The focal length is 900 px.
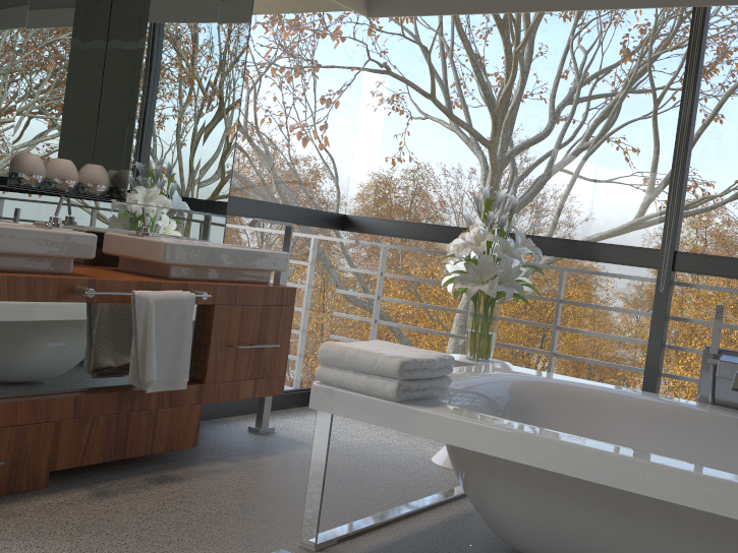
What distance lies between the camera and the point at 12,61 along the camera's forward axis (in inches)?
126

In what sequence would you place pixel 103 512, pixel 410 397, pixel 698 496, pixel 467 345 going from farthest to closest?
1. pixel 467 345
2. pixel 103 512
3. pixel 410 397
4. pixel 698 496

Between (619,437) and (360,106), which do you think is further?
(360,106)

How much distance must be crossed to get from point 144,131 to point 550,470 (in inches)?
89.4

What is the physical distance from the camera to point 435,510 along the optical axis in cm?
332

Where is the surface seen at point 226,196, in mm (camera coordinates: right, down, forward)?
(-667, -374, 4228)

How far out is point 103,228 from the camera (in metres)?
3.66

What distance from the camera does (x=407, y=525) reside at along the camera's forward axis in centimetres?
311

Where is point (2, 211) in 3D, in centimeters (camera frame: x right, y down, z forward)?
(-132, -23, 328)

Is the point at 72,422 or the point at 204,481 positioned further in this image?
the point at 204,481

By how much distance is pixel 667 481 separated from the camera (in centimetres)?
217

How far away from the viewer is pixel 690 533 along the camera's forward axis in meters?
2.37

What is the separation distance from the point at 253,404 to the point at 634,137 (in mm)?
3236

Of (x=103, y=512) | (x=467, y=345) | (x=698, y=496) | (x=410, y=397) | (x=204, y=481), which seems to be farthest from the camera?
(x=467, y=345)

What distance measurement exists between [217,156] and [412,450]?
5.39 feet

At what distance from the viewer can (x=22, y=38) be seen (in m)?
3.23

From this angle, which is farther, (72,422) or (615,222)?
(615,222)

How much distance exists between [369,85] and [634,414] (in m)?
5.07

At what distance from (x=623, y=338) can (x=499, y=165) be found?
9.40 m

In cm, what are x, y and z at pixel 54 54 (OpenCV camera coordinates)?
(-126, -89, 362)

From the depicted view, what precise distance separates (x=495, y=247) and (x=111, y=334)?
64.2 inches

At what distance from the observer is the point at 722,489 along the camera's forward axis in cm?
210

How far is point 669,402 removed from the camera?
334 centimetres
